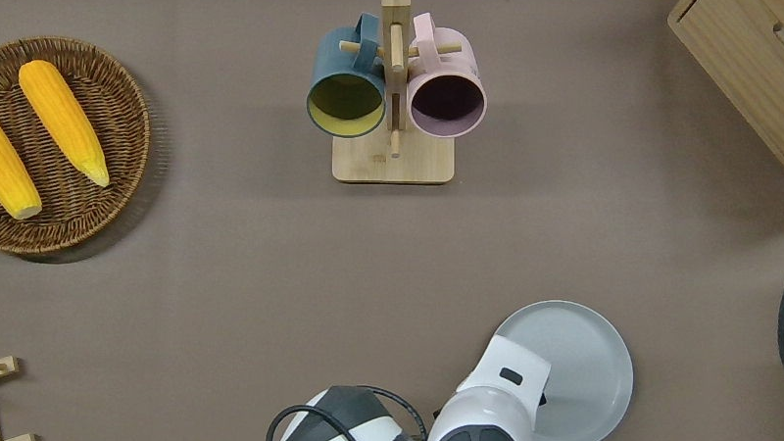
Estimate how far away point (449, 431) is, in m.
0.50
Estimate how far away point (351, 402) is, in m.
0.56
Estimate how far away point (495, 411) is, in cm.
53.0
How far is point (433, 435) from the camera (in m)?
0.52
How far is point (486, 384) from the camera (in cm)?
63.6
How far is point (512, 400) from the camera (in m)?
0.61
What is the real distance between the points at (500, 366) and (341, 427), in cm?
17.1
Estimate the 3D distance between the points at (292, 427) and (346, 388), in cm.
5.5
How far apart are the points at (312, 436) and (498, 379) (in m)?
0.19
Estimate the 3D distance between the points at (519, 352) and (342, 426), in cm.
19.1
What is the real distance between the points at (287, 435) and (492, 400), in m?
0.17
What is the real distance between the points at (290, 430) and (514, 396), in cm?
20.7
